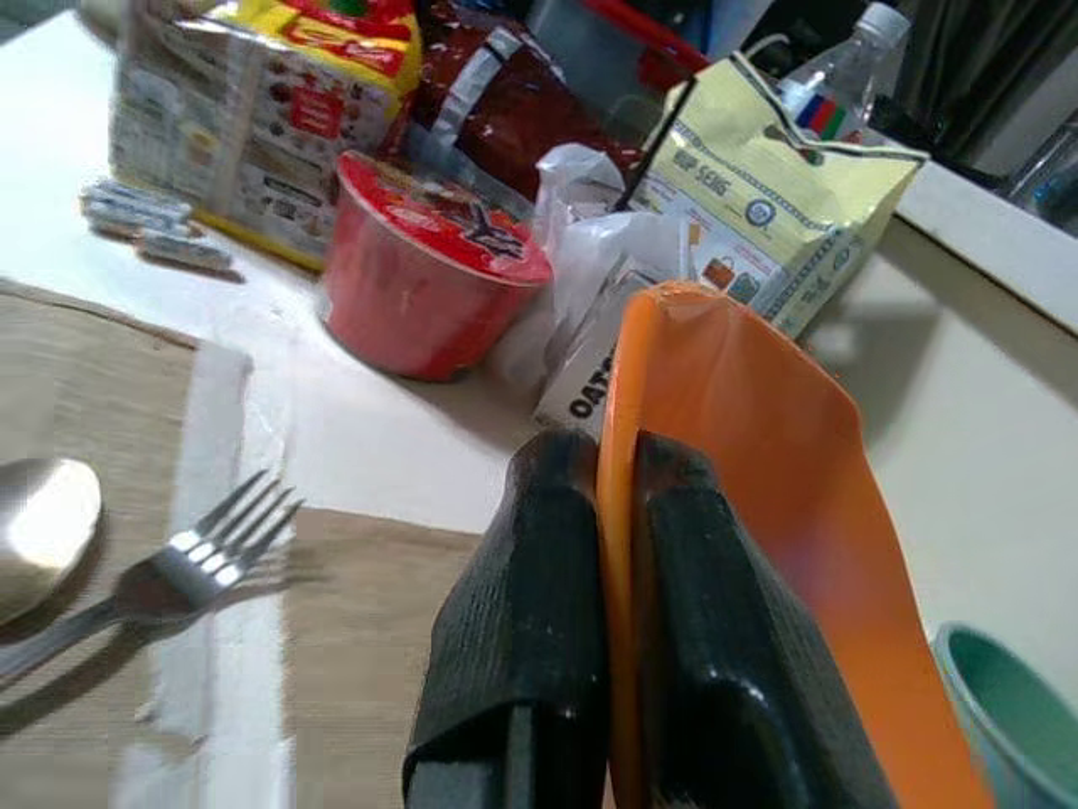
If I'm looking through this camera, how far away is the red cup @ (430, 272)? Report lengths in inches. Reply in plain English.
The red cup @ (430, 272) sits 12.5 in from the camera.
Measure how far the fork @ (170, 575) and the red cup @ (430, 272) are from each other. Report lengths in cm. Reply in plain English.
Measured in 3D, the distance from the fork @ (170, 575) to the red cup @ (430, 272) is 16.8 cm.
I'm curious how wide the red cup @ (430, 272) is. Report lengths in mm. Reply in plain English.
The red cup @ (430, 272) has a width of 106 mm.
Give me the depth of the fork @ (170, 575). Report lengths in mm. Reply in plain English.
In this image, the depth of the fork @ (170, 575) is roughly 215 mm.
